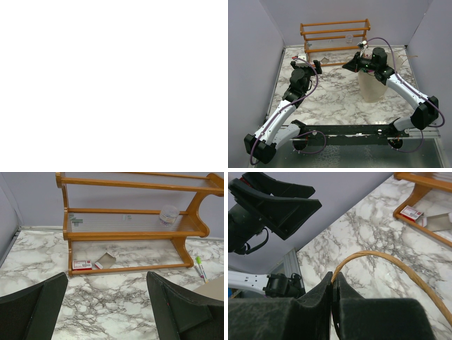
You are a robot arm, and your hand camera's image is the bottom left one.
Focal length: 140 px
left shift needed to align gripper with the red-white box at <82, 264>? Answer yes or no.
Answer:
yes
What depth does the camera see the red-white box at <82, 264> at? Round it.
Answer:
49 cm
